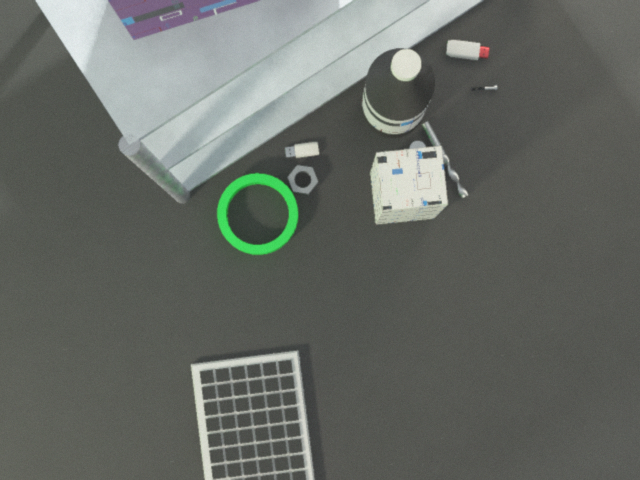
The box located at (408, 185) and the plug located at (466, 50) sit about 0.28 metres from each other.
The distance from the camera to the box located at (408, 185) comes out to 1.62 metres.
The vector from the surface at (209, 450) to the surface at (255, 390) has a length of 0.09 metres.
